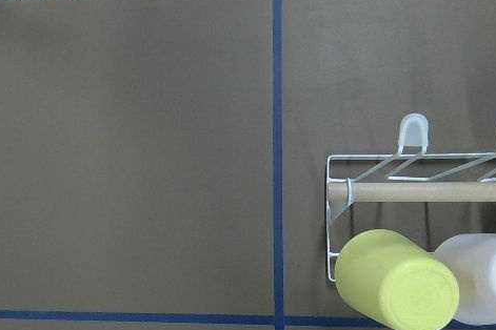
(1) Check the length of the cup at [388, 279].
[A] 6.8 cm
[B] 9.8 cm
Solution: [B] 9.8 cm
